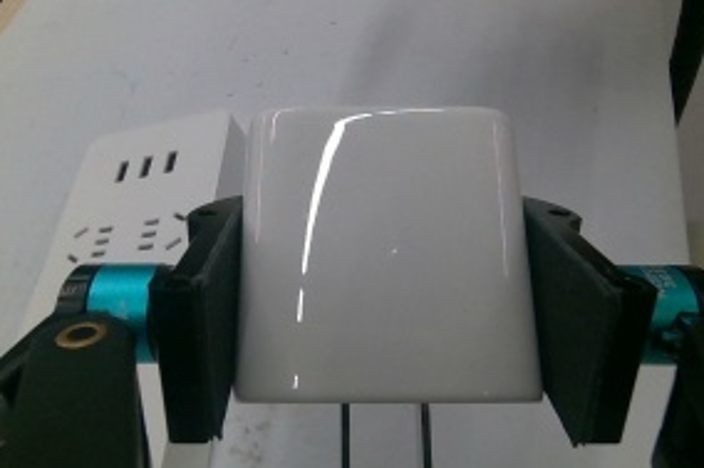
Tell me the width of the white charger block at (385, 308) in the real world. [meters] About 0.04 m, judging by the image.
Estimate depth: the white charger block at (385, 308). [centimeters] It's roughly 7 cm from the lens.
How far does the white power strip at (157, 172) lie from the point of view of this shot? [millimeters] Maybe 257 mm.
